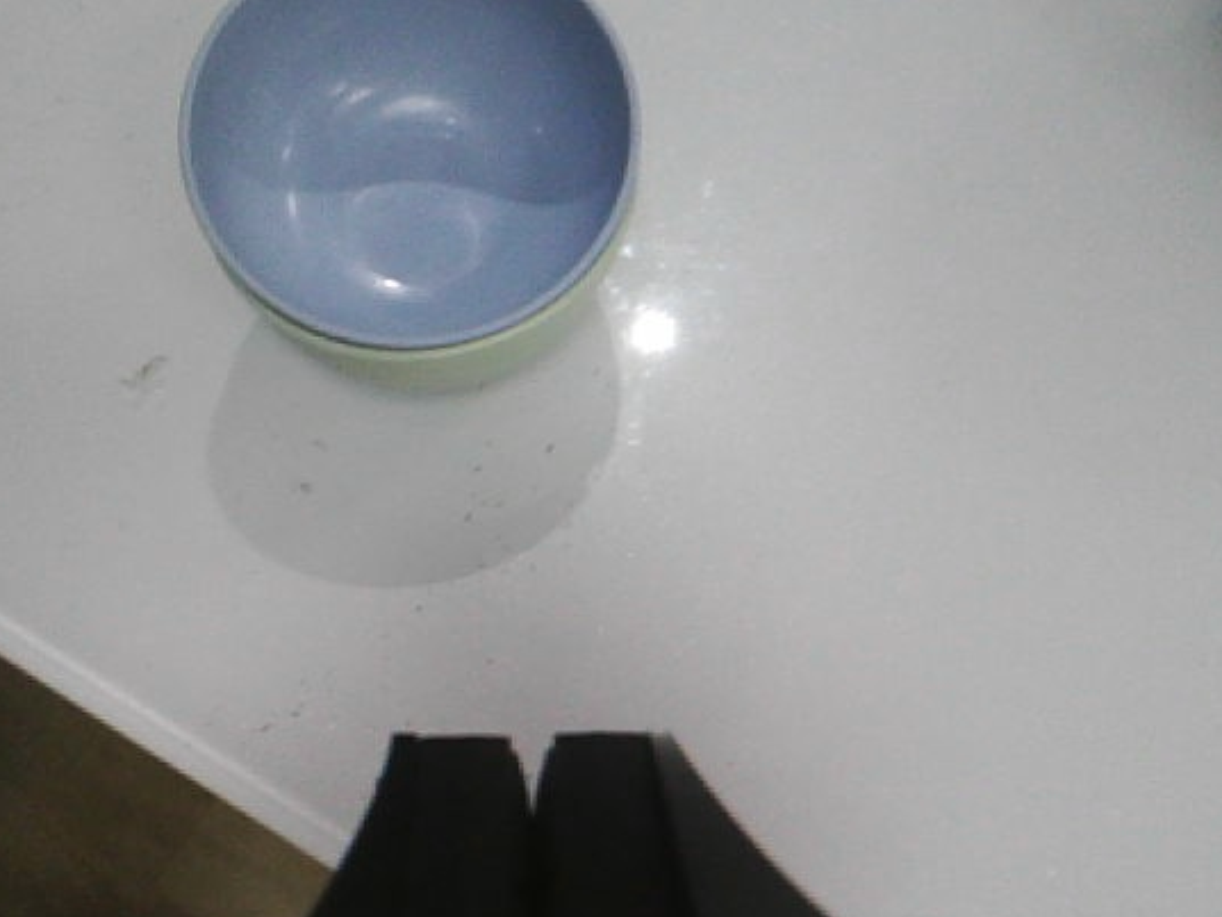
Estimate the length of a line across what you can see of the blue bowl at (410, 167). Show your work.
Actual size ≈ 13.1 cm
Edges: (185, 175), (631, 175)
Size in the image = 631 - 185 = 446 px
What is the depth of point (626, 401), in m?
0.379
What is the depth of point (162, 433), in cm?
38.3
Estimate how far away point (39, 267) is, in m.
0.413
